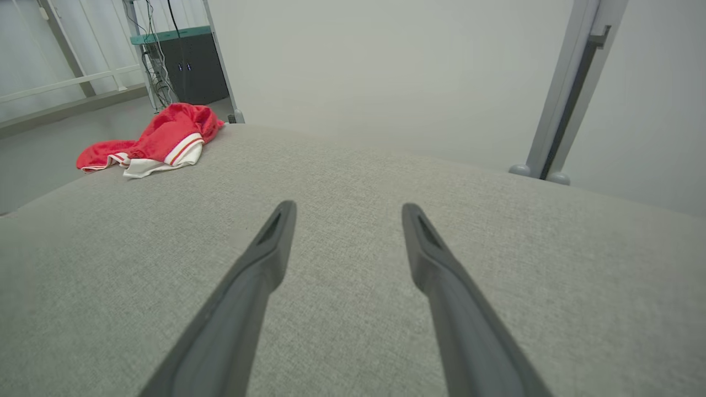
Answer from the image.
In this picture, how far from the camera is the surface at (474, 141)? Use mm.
601
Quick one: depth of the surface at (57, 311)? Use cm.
18.5
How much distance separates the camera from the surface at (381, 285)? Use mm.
185
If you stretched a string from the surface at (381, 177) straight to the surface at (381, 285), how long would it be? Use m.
0.156
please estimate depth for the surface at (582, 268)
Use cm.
18.8
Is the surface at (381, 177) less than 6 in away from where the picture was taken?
No.
